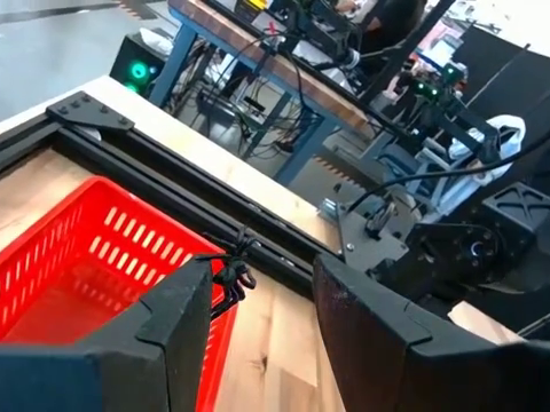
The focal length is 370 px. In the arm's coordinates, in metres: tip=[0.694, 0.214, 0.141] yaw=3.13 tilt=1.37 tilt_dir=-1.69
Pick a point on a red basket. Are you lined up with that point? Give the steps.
Red basket: pixel (104, 246)
Spot straight below the gripper: below the image
Error right in the image ≈ -0.045 m
Error up in the image ≈ 0.114 m
Image right, in the arm's axes = (cos(yaw), sin(yaw)) = (cos(3.13), sin(3.13)) = (-1.000, 0.012)
Image up, in the arm's axes = (-sin(yaw), cos(yaw)) = (-0.012, -1.000)
Move = error right × image right + error up × image up = -0.045 × (-1.000, 0.012) + 0.114 × (-0.012, -1.000) = (0.044, -0.115) m
Target = tip + move = (0.694, 0.214) + (0.044, -0.115) = (0.738, 0.099) m
Distance to move = √(0.044² + (-0.115)²) = 0.123 m
Lined up (within 0.02 m)? 0.123 ≥ 0.02, so no
